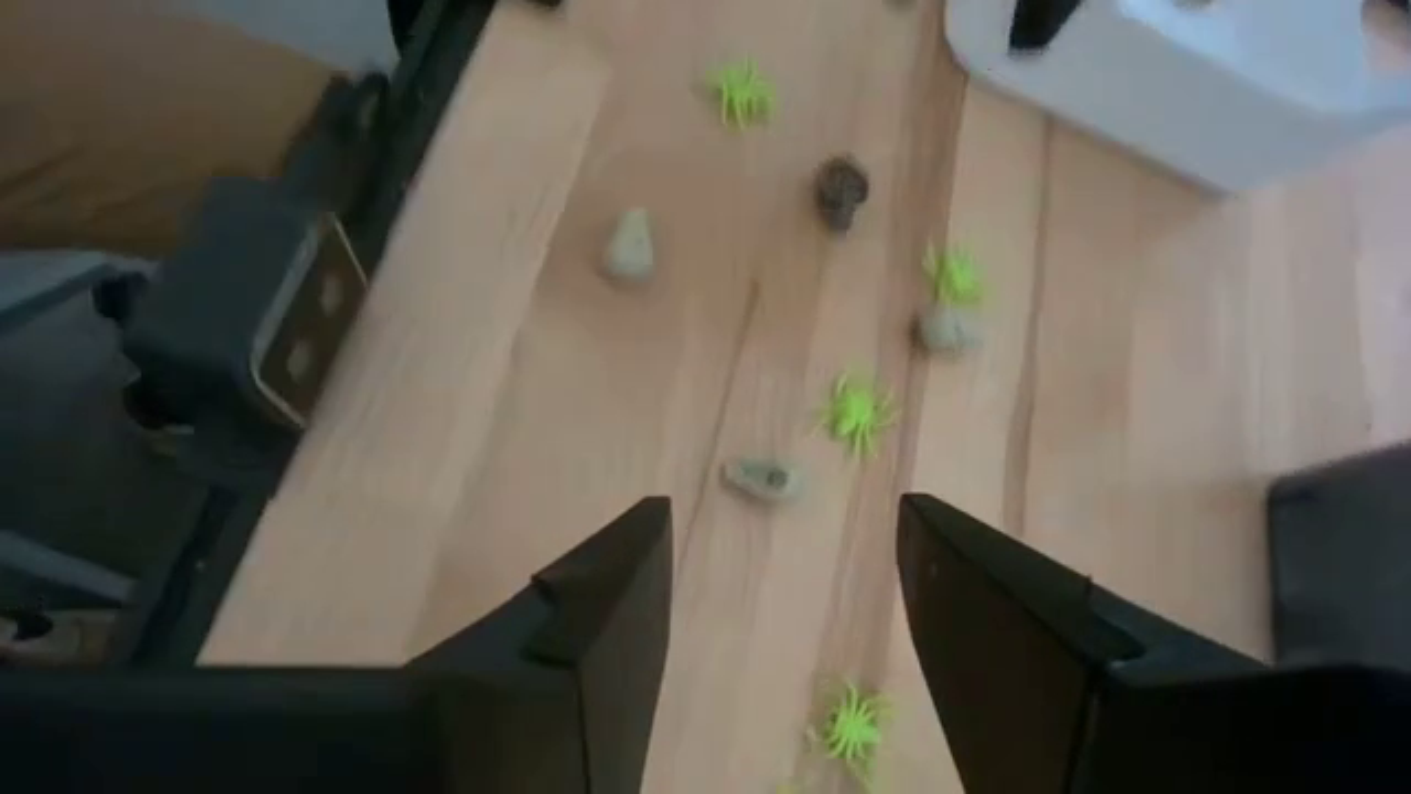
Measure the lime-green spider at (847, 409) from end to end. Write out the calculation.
Actual size: about 2.0 cm
Endpoints: (831, 397), (878, 431)
Size in the image = sqrt((878 - 831)^2 + (431 - 397)^2) = 58 px
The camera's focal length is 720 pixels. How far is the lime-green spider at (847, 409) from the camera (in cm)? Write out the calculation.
Depth = focal length * actual size / size in the image = 720 * 2.0 / 58 = 24.8 cm
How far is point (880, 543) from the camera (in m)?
0.238
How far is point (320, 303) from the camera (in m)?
0.170
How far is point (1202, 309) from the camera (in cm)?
31.8
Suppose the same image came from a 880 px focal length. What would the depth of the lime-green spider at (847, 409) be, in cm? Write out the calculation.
Depth = focal length * actual size / size in the image = 880 * 2.0 / 58 = 30.3 cm
